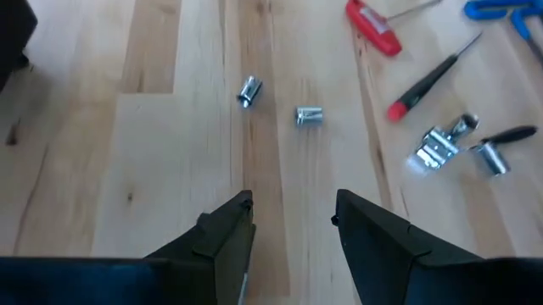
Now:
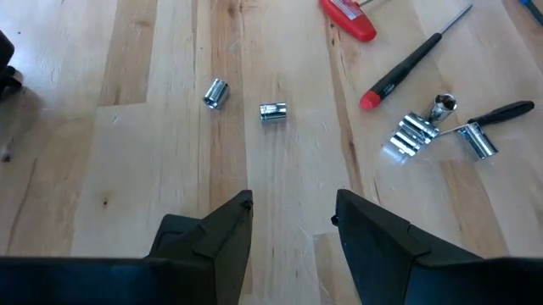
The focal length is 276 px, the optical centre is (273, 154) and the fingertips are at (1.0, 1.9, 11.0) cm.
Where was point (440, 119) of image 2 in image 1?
[461, 137]
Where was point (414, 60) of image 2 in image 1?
[435, 77]
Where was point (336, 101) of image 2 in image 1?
[364, 109]
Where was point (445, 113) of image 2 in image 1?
[467, 131]
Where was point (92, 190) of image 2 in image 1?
[114, 183]
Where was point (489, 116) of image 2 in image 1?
[499, 137]
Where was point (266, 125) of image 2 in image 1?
[299, 128]
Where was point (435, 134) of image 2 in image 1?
[457, 150]
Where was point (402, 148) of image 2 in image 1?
[428, 161]
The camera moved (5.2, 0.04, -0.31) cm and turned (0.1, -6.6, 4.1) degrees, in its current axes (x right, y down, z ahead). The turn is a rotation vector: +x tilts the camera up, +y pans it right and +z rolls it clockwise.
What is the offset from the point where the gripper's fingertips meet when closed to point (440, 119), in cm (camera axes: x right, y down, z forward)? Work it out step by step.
Same point in image 1: (461, 137)
Lens distortion: small
Without the rotation = (461, 137) rotated by (-0.1, 6.6, -4.1) degrees = (510, 120)
Disparity in x = 510 - 440 = 70 px
Pixels from centre = 510 - 273 = 237 px
Depth = (focal length · move right - pixels from centre · move ahead) / disparity = (276 · 5.2 - 237 · (-0.31)) / 70 = (1435.2 - (-73.47)) / 70 = 1508.67 / 70 = 21.6 cm
Right of the camera ≈ 13.3 cm
Down from the camera ≈ -2.8 cm
Offset = (right, down, depth) - fingertips = (13.3, -2.8, 21.6) - (1.0, 1.9, 11.0) = (12.3, -4.7, 10.6) cm
Between the fingers? no
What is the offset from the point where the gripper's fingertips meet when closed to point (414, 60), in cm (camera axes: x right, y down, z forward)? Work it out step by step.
Same point in image 1: (435, 77)
Lens distortion: small
Without the rotation = (435, 77) rotated by (-0.1, 6.6, -4.1) degrees = (474, 58)
Disparity in x = 474 - 414 = 60 px
Pixels from centre = 474 - 273 = 201 px
Depth = (focal length · move right - pixels from centre · move ahead) / disparity = (276 · 5.2 - 201 · (-0.31)) / 60 = (1435.2 - (-62.31)) / 60 = 1497.51 / 60 = 25.0 cm
Right of the camera ≈ 12.9 cm
Down from the camera ≈ -8.6 cm
Offset = (right, down, depth) - fingertips = (12.9, -8.6, 25.0) - (1.0, 1.9, 11.0) = (11.9, -10.5, 14.0) cm
Between the fingers? no
